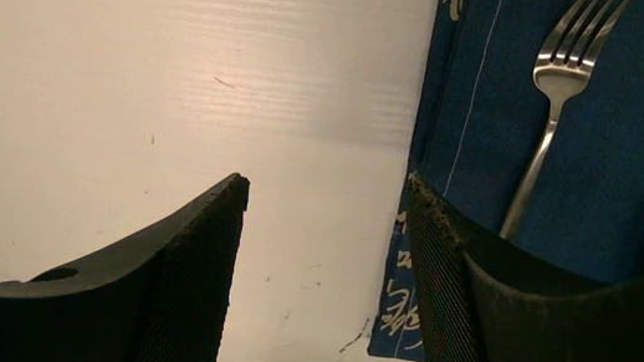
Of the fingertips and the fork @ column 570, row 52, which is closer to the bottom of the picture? the fingertips
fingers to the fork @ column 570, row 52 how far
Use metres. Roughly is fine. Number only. 0.14
